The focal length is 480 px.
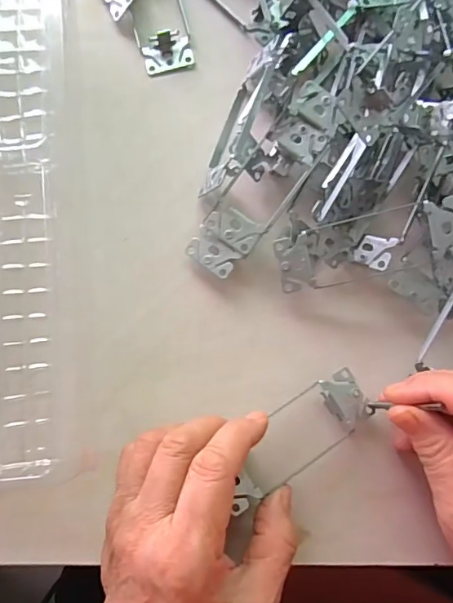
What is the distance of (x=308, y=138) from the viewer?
298mm

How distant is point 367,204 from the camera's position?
319 millimetres

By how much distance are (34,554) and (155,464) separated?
10.1 cm

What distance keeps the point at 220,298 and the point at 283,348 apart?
50mm

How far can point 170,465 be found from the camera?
0.229 m

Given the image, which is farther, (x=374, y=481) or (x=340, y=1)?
(x=340, y=1)

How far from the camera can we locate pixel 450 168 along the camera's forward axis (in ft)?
1.008

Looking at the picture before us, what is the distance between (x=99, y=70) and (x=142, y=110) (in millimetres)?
38

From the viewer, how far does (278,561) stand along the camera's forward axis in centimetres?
24.0

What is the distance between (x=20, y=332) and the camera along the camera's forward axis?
0.281 metres

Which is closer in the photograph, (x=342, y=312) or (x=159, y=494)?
(x=159, y=494)

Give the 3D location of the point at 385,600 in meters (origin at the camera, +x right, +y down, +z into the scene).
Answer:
(0.111, 0.210, 0.330)

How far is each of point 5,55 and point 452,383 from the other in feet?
1.016

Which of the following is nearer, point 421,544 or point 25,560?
point 25,560

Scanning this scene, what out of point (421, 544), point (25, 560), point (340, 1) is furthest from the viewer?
point (340, 1)

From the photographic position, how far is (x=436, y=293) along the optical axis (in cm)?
30.3

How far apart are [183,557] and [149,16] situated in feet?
1.108

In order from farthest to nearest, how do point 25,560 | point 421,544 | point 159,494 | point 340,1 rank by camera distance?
point 340,1
point 421,544
point 25,560
point 159,494

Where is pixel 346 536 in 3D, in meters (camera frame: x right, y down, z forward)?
(0.071, 0.140, 0.281)

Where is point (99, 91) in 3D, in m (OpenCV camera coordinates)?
(-0.085, -0.139, 0.319)

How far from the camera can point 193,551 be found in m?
0.211

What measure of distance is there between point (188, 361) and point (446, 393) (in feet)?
0.469

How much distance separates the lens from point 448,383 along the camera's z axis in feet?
0.807
